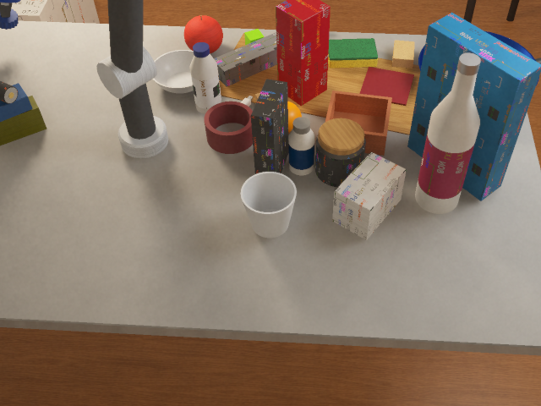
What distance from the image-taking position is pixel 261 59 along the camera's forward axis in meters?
1.375

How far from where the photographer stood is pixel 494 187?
3.777ft

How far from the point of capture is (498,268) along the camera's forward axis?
3.489 ft

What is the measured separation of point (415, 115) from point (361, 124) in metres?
0.134

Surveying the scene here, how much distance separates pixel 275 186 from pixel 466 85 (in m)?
0.351

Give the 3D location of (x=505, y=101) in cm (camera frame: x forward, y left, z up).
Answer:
(98.8, -35.3, 15.2)

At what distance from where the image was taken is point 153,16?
8.678ft

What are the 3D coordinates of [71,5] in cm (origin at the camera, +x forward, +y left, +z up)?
(227.9, 67.0, 66.6)

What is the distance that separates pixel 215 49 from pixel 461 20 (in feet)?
1.853

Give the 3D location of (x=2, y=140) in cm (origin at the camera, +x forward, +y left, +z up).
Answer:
(127.7, 50.4, 11.7)

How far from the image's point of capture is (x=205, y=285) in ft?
3.489

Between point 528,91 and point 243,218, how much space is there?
19.80 inches

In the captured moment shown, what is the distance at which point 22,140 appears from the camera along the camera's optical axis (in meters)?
1.289

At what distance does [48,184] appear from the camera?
121.4 centimetres

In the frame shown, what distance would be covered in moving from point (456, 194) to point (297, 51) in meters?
0.393

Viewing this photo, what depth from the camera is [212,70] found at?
1249mm

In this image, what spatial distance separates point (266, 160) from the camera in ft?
3.731

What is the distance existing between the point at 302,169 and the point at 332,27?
1515 mm
